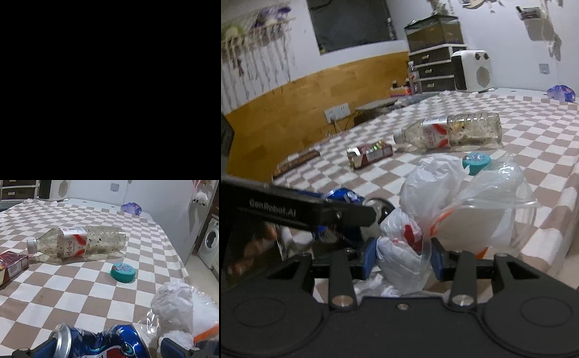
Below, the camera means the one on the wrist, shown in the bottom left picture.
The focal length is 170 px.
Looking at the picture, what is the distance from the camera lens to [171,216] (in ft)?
3.744

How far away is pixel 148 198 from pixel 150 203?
0.137 feet

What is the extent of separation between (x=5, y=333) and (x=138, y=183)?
116.9 cm

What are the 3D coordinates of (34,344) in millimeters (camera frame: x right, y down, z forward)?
(-92, 89, 175)

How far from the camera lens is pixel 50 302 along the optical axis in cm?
24.5

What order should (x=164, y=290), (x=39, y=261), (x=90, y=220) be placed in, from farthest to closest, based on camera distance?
(x=90, y=220) → (x=39, y=261) → (x=164, y=290)

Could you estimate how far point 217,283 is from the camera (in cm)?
222.8

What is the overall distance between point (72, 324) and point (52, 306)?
0.045m

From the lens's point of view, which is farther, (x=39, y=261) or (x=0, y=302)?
(x=39, y=261)

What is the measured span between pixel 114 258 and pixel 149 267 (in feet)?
0.285

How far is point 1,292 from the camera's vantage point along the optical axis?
23.8 centimetres

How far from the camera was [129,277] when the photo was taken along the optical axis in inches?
12.99

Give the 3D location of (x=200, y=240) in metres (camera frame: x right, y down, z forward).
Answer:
(1.867, -0.674, 3.118)

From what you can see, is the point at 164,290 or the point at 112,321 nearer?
the point at 164,290

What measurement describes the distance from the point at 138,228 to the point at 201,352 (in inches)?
25.50

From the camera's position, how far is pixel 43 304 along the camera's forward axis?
236 mm

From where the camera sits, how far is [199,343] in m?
0.144

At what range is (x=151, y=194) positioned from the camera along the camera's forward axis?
3.568 ft

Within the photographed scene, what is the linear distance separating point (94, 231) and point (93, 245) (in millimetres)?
32

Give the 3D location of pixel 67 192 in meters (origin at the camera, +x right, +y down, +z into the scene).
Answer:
(-0.268, -0.514, 1.001)

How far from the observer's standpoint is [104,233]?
38.5 centimetres

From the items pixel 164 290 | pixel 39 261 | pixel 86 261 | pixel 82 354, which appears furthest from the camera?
pixel 86 261

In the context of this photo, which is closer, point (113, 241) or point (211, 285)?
point (113, 241)
